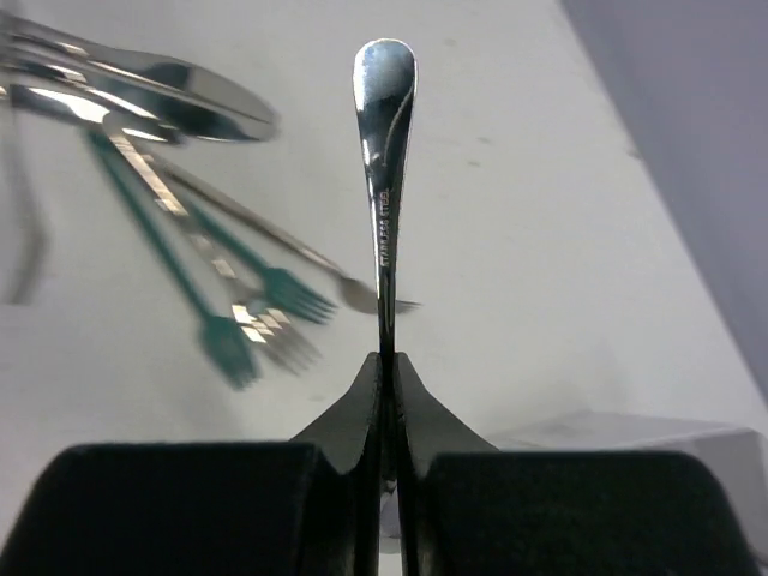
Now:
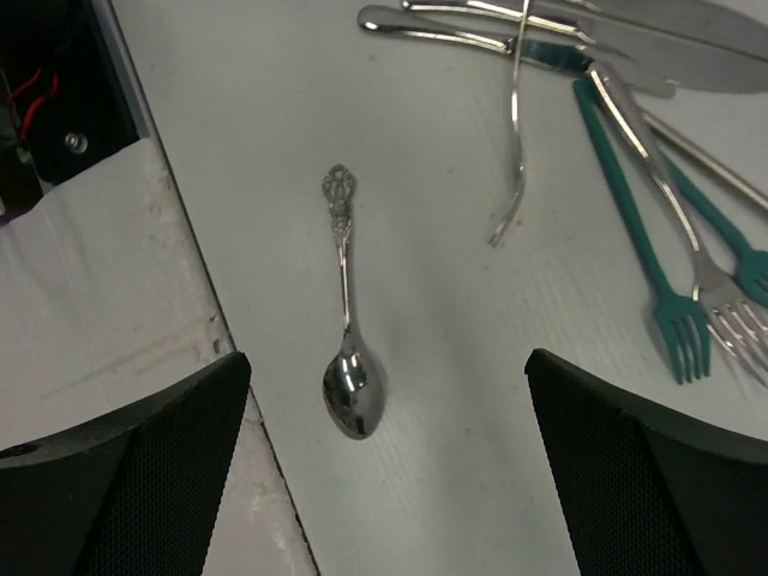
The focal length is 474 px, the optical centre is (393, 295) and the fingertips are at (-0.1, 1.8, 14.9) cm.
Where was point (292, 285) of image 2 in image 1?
out of view
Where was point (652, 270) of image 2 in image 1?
[194, 299]
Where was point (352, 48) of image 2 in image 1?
out of view
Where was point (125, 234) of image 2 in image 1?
out of view
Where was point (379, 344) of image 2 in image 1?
out of view
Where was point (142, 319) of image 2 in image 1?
out of view
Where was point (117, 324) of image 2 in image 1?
out of view
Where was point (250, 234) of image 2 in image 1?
out of view
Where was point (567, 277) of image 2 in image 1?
[111, 321]
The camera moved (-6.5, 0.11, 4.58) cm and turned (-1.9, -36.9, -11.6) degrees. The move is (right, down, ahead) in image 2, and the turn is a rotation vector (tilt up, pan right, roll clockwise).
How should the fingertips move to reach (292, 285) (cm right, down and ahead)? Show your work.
Match in image 1: out of view, so can't triangulate
Estimated depth: about 28.8 cm
Right of the camera = (x - centre x) * depth / focal length = (292 - 393) * 28.8 / 474 = -6.1 cm
Down from the camera = (y - centre y) * depth / focal length = (285 - 295) * 28.8 / 474 = -0.6 cm
From the fingertips = (right, down, depth) - fingertips = (-6.1, -0.6, 28.8) - (-0.1, 1.8, 14.9) = (-6.0, -2.4, 13.9) cm
Would closing now pinch that exact spot? no
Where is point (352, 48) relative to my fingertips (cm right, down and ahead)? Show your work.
Match in image 1: out of view, so can't triangulate
Estimated depth: about 28.9 cm
Right of the camera: about -2.6 cm
Down from the camera: about -15.2 cm
From the fingertips = (right, down, depth) - fingertips = (-2.6, -15.2, 28.9) - (-0.1, 1.8, 14.9) = (-2.5, -17.0, 14.0) cm
Would closing now pinch that exact spot? no
